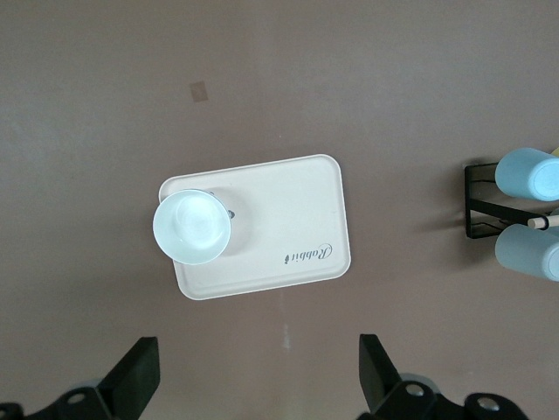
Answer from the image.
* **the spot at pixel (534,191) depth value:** 44 cm
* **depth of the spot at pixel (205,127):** 55 cm
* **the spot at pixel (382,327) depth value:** 64 cm
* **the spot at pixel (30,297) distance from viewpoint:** 59 cm
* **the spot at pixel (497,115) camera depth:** 58 cm
